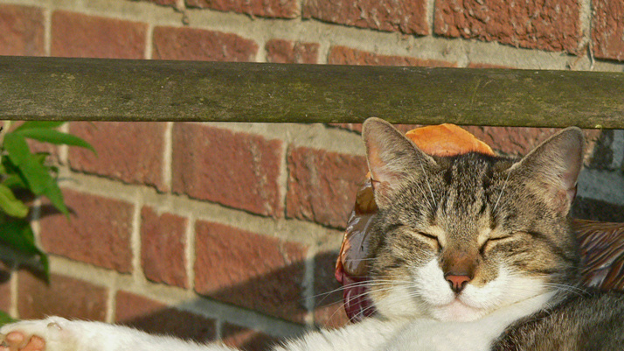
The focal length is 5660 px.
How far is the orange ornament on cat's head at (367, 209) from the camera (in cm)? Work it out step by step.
Edge pixels: (482, 141), (347, 316)
Real size ≈ 17.7 cm
Size in the image = sqrt((482 - 347)^2 + (316 - 141)^2) = 221 px
Distance from the camera = focal length * real size / size in the image = 5660 * 17.7 / 221 = 453.3 cm
